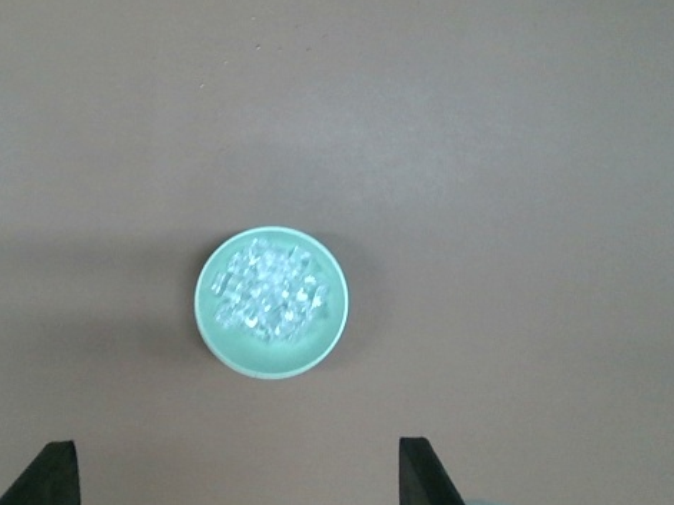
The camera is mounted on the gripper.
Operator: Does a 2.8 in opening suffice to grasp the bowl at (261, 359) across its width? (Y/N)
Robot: N
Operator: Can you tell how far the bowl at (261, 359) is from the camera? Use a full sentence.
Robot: The bowl at (261, 359) appears at a camera distance of 512 mm.
